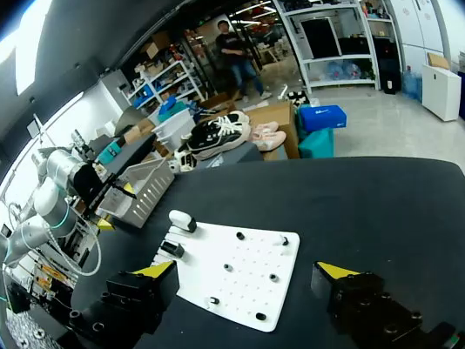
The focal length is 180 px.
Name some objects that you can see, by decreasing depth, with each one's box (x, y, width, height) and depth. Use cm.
white plastic bin: [152, 109, 43, 43], 164.3 cm
cardboard box: [246, 102, 54, 57], 114.0 cm
blue box: [299, 128, 35, 30], 113.4 cm
blue box: [300, 105, 47, 27], 113.0 cm
pink shoe: [253, 121, 26, 13], 97.9 cm
pink shoe: [253, 131, 33, 20], 88.7 cm
black sneaker: [192, 111, 58, 23], 83.9 cm
black sneaker: [187, 118, 64, 42], 77.5 cm
gray plastic basket: [98, 159, 76, 69], 50.2 cm
white pegboard: [153, 222, 147, 110], 26.9 cm

